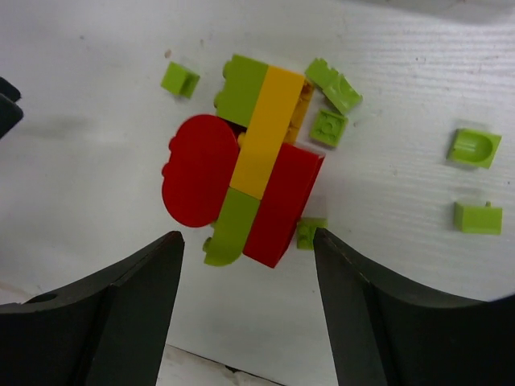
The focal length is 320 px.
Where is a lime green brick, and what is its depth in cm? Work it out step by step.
Pixel: (244, 72)
Opposite edges: (228, 120), (249, 58)
Size in pixels = √((249 − 228)² + (120 − 58)²) = 65 px
Physical size ≈ 3.1 cm
Depth = focal length × physical size / size in pixels = 320 × 3.1 / 65 = 15.3 cm
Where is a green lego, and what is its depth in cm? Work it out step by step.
Pixel: (475, 148)
Opposite edges: (470, 164), (478, 131)
Size in pixels = √((478 − 470)² + (164 − 131)²) = 34 px
Physical size ≈ 1.5 cm
Depth = focal length × physical size / size in pixels = 320 × 1.5 / 34 = 14.1 cm
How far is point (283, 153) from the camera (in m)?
0.155
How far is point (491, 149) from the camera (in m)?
0.144
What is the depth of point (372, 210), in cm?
17.7
